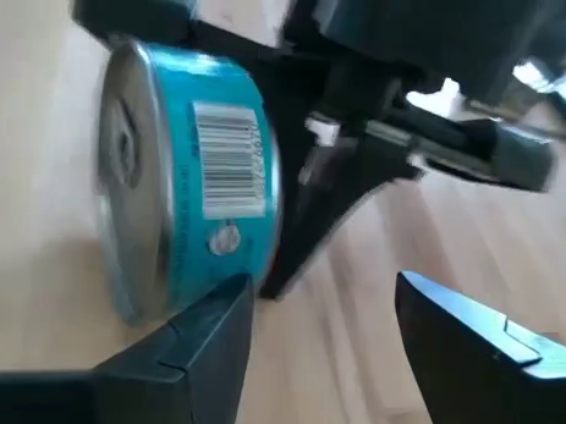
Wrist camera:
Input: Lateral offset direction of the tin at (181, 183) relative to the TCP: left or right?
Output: left
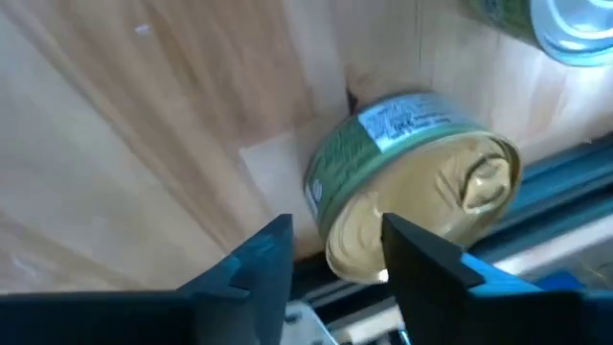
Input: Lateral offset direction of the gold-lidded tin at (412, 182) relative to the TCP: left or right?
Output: right
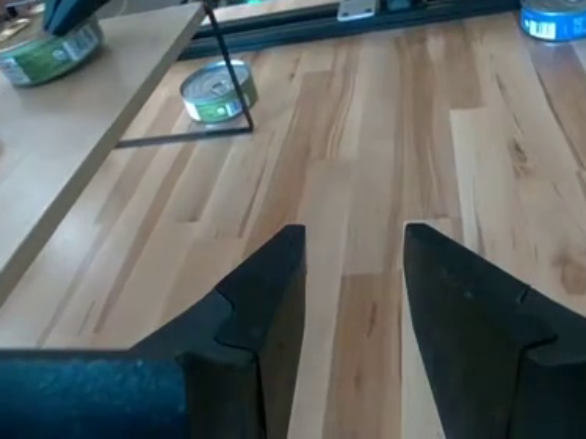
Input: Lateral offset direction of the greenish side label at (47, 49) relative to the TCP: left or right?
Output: left
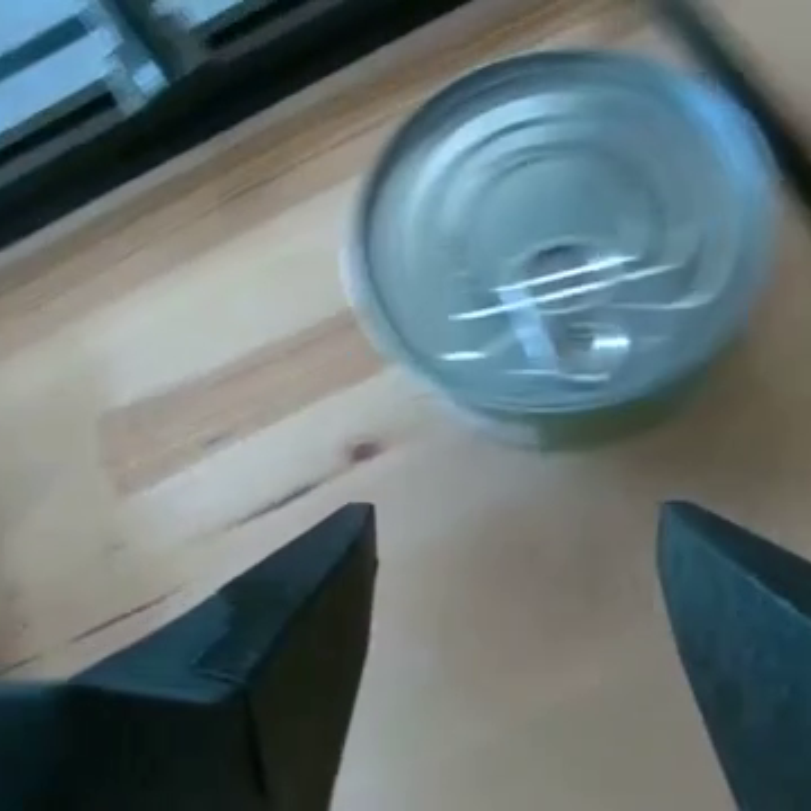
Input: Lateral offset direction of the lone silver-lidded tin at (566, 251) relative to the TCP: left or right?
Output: right
